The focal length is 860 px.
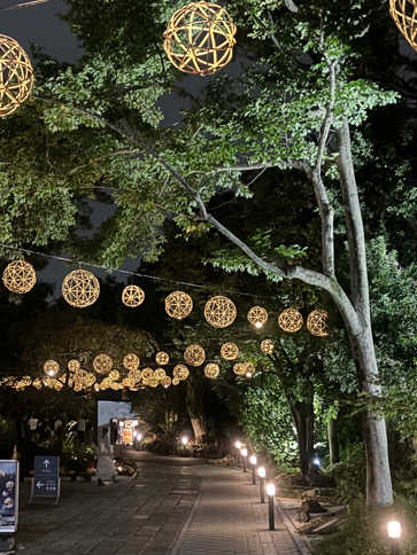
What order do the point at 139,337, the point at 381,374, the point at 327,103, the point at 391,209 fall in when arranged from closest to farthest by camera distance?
the point at 327,103, the point at 381,374, the point at 391,209, the point at 139,337

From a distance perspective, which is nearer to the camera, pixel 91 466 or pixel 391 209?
pixel 391 209

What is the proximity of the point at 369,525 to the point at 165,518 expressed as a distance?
25.8 feet

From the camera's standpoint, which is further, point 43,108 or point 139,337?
point 139,337

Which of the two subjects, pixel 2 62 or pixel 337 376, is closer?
pixel 2 62

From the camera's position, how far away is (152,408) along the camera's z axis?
73.3 metres

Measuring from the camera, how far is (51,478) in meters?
23.0

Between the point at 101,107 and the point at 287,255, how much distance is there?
14.1ft

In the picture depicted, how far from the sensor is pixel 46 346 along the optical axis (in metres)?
31.5

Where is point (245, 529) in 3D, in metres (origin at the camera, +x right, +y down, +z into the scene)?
(0.75, 5.27, 18.12)

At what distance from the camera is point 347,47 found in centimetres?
1261

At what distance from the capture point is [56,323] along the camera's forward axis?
32114mm

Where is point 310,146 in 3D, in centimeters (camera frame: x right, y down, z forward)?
(173, -225, 1488)

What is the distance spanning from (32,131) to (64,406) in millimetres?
21331

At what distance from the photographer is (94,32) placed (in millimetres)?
14135

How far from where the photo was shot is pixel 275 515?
66.8ft

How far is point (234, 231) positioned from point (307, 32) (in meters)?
12.9

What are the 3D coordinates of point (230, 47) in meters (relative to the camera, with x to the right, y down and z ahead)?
(0.19, -2.09, 7.80)

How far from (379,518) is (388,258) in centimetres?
515

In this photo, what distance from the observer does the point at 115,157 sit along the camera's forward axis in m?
15.5

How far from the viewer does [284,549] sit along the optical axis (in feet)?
49.7

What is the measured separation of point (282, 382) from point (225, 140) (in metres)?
14.5

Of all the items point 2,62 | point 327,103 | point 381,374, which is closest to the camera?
point 2,62
